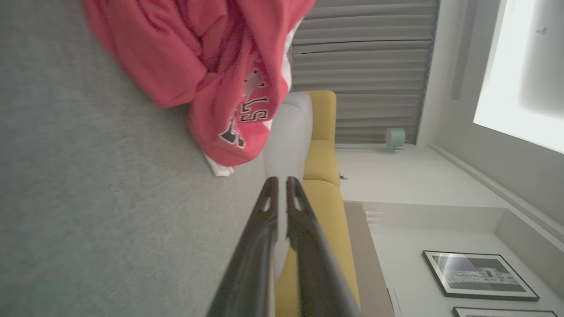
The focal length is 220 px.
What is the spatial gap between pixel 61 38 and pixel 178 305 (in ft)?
0.624

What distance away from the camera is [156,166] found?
0.482ft

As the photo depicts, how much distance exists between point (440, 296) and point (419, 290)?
0.132 m

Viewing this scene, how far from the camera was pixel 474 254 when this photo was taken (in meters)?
1.678

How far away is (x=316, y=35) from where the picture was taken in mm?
3288

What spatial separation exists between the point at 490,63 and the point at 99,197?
11.715 feet

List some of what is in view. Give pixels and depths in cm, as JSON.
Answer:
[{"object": "pleated grey curtain", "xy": [365, 65], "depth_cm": 334.9}]

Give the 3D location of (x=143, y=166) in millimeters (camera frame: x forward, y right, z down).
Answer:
(137, -89, -1)

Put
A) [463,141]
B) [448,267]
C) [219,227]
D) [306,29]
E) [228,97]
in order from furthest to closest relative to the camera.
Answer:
[306,29]
[463,141]
[448,267]
[219,227]
[228,97]

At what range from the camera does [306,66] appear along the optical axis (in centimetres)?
348.5

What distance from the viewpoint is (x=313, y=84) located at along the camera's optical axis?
3.579m

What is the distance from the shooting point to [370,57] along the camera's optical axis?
10.801ft

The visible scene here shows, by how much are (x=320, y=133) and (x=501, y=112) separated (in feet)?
6.554

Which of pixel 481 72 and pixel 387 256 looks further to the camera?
pixel 481 72

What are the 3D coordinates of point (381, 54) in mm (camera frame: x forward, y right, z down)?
(3253, 1520, -1748)

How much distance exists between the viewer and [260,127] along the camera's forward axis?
21.3 centimetres

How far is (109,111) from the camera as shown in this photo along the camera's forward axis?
114 mm

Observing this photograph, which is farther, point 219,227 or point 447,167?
point 447,167
